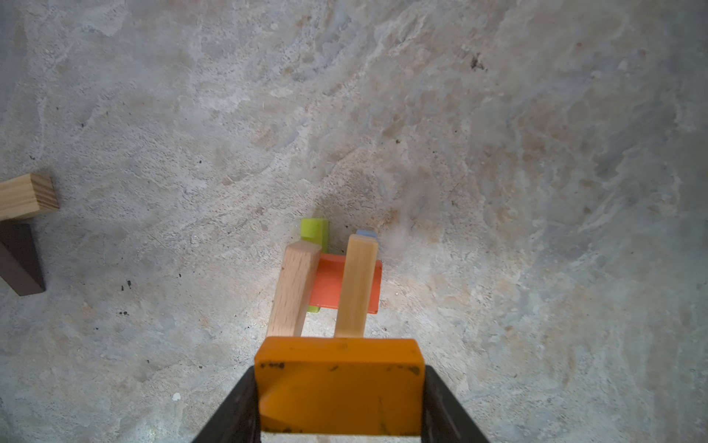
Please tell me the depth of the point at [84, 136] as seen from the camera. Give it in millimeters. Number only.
212
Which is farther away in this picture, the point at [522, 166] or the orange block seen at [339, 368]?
point at [522, 166]
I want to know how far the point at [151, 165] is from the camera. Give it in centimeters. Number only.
21
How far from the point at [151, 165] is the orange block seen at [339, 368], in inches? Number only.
9
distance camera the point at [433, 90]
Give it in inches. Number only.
7
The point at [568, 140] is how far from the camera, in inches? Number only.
7
